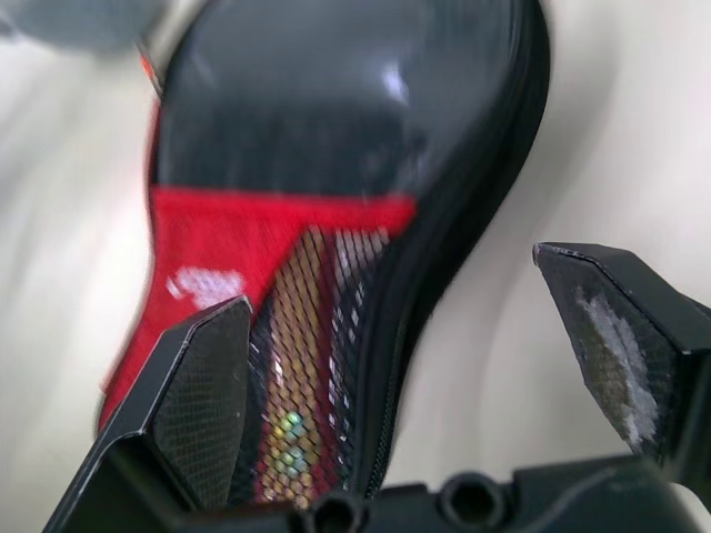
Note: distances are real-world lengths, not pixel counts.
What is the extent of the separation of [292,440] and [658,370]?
108mm

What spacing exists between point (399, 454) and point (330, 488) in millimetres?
25

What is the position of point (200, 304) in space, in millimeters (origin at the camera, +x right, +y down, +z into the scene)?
(-55, 14, 161)

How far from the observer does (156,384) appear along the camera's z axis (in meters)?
0.07

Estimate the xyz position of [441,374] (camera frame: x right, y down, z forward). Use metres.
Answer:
(0.031, 0.037, 0.149)

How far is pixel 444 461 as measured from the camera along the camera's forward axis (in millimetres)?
140

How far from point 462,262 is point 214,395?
102 millimetres

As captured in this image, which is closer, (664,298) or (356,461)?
(664,298)

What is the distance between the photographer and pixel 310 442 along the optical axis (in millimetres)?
140

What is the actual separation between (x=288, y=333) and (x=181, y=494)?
85 mm

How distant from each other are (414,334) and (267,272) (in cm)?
5.6

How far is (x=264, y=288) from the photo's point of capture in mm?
152

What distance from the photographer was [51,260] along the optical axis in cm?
22.5

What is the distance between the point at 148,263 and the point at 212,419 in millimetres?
145

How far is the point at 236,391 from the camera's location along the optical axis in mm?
88

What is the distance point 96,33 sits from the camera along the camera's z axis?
256 mm

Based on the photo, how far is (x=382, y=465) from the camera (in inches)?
5.65

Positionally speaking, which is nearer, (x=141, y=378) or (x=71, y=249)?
(x=141, y=378)

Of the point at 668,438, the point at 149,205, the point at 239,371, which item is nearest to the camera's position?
the point at 668,438

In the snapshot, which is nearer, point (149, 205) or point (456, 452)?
point (456, 452)

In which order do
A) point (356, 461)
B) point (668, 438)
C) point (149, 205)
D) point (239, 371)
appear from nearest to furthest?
point (668, 438)
point (239, 371)
point (356, 461)
point (149, 205)

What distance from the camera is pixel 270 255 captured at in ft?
0.51

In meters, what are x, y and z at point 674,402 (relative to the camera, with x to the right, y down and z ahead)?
(0.046, 0.019, 0.061)
